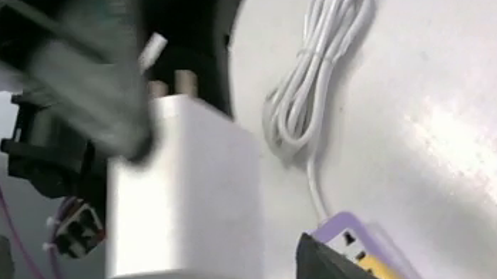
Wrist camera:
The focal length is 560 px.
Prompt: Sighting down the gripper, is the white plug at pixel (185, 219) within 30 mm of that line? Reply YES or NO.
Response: YES

